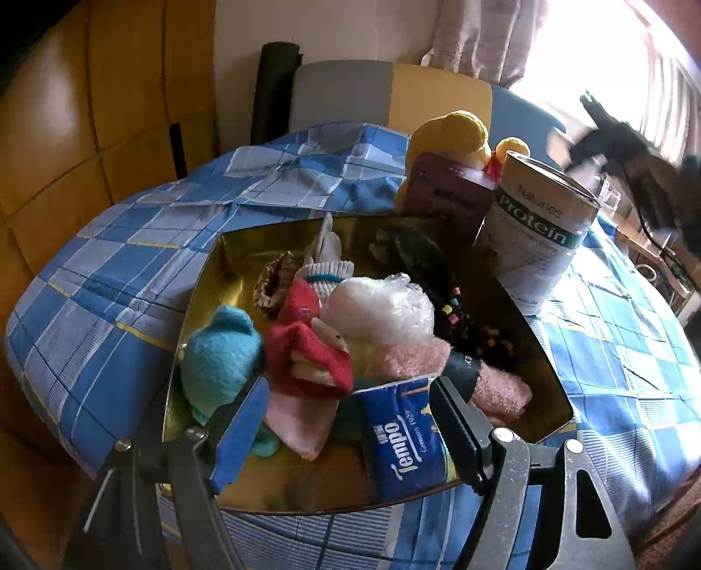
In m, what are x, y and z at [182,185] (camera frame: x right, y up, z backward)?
(-0.436, 0.317, -0.557)

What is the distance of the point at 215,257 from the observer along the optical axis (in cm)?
26.2

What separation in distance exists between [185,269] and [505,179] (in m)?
0.406

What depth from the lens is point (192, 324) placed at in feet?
0.652

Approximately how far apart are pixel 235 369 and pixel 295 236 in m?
0.199

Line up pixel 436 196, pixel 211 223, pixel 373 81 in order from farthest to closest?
pixel 373 81, pixel 211 223, pixel 436 196

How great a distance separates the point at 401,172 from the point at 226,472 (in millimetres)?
604

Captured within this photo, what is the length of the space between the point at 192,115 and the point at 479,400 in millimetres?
1402

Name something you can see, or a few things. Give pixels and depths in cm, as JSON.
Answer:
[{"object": "blue Tempo tissue pack", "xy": [403, 439], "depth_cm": 14.0}, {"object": "teal plush", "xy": [219, 355], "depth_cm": 15.0}, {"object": "purple box", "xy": [447, 193], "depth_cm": 28.7}, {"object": "pink towel", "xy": [500, 386], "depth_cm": 16.6}, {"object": "red plush", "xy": [307, 351], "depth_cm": 14.7}, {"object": "gold tray", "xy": [206, 298], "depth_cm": 23.6}]

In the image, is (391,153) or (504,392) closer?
(504,392)

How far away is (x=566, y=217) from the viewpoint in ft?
0.613

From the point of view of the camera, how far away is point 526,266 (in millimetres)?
241

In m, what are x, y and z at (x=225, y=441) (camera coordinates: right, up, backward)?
(-0.038, -0.042, -0.070)

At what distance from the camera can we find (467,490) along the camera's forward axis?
0.150m

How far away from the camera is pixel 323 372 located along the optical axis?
0.482 ft

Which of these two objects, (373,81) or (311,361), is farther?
(373,81)

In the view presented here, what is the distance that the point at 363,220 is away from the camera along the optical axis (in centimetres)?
30.8

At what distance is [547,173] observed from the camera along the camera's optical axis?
0.655 ft
